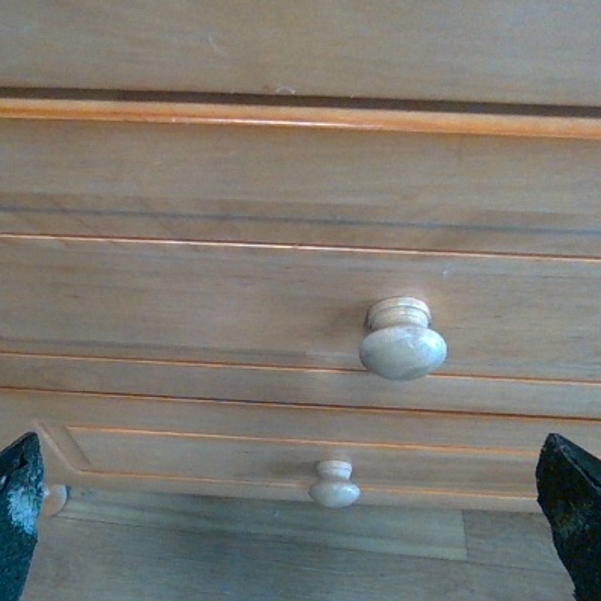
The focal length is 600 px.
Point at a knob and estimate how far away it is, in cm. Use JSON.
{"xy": [399, 351], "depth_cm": 16.9}
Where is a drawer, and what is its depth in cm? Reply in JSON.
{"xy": [106, 441], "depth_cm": 30.5}
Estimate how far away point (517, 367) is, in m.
0.206
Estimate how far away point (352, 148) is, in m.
0.131
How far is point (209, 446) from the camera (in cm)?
29.8
